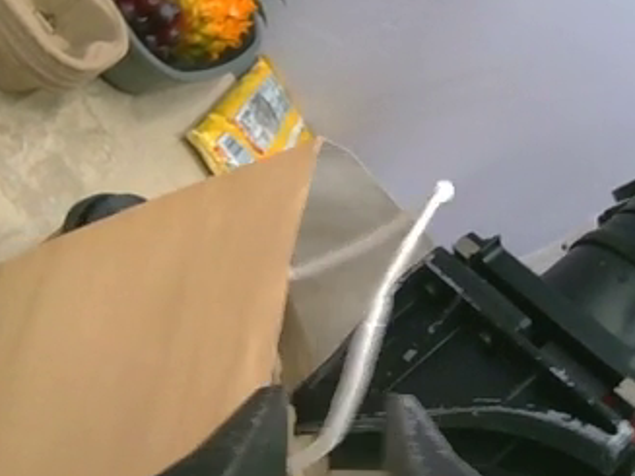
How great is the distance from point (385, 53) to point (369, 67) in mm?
26

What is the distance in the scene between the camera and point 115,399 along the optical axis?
0.265m

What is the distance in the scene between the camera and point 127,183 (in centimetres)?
66.2

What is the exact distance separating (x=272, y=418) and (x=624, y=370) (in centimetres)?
15.9

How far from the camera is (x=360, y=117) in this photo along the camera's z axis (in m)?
0.959

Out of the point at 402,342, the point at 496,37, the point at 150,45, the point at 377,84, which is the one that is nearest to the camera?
the point at 402,342

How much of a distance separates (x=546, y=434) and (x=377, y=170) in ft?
2.522

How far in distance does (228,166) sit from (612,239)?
0.522 m

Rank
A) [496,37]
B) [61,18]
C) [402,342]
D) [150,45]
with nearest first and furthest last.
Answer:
1. [402,342]
2. [61,18]
3. [150,45]
4. [496,37]

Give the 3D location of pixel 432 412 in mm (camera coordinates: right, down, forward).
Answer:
(40, 61, 257)

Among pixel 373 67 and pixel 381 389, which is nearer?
pixel 381 389

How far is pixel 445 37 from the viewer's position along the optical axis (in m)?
0.879

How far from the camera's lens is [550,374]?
9.59 inches

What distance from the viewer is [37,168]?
1.915 feet

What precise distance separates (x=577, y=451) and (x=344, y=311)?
0.105 metres

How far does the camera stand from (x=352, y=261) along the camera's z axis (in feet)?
1.002

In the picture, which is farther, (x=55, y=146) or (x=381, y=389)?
(x=55, y=146)

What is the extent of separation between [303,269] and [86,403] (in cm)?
9.6

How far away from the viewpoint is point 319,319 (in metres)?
0.300

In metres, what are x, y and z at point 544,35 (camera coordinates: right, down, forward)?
(0.258, -0.228, 0.851)

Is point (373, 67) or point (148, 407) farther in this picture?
point (373, 67)

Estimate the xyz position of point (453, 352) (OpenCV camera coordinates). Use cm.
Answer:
(4.9, 4.1, 26.9)

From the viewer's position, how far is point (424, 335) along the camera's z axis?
27.7 cm
